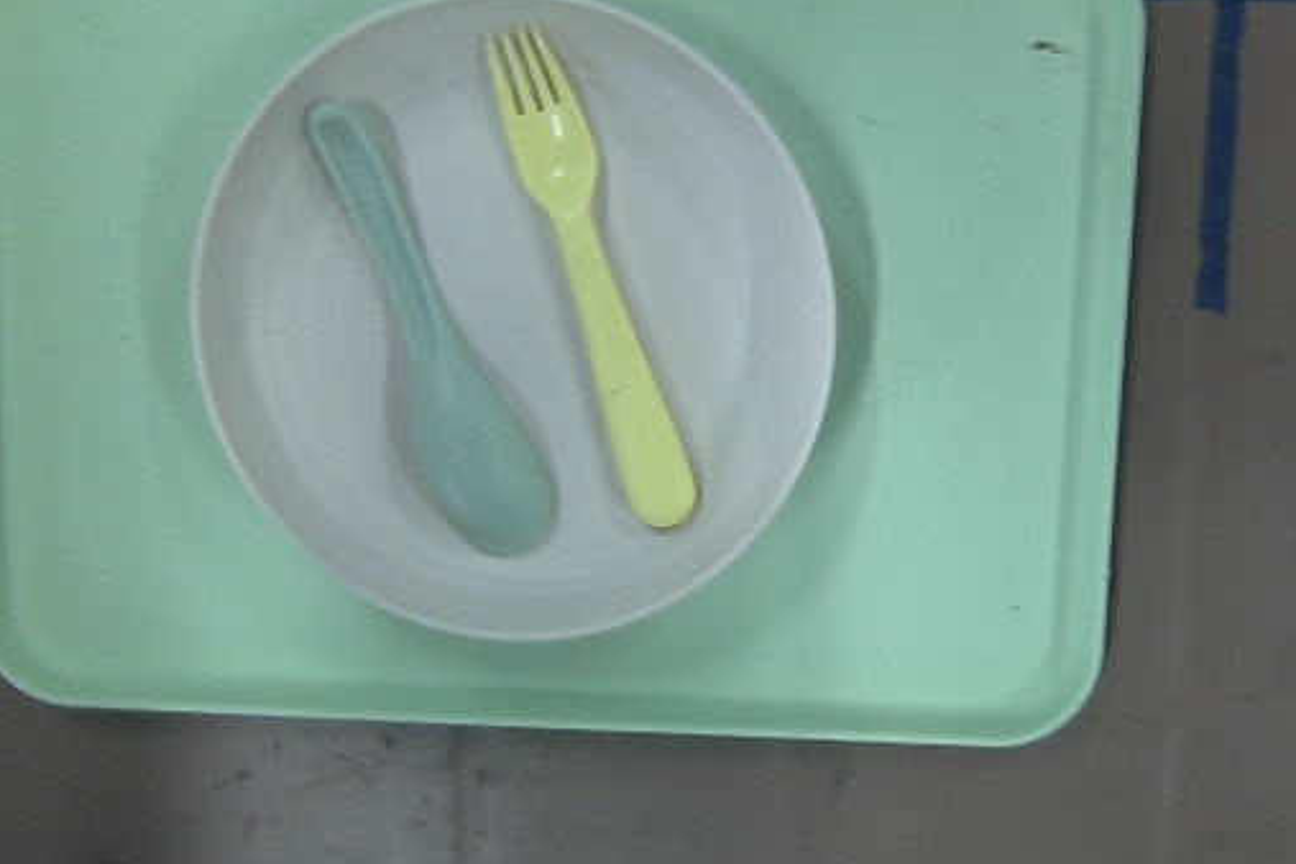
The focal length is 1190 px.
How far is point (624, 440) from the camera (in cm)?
38.5
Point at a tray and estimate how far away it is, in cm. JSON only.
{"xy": [944, 62], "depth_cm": 38.0}
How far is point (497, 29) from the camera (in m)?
0.366
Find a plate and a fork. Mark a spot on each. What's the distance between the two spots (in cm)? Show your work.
Plate: at (709, 223), depth ≈ 38.3 cm
Fork: at (550, 139), depth ≈ 37.4 cm
Gap in the image plane ≈ 5.5 cm
Depth gap = 38.3 - 37.4 = 0.9 cm
Straight-line distance = √(gap in the image plane² + depth gap²) = √(5.5² + 0.9²) = 5.6 cm
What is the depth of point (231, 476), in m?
0.394
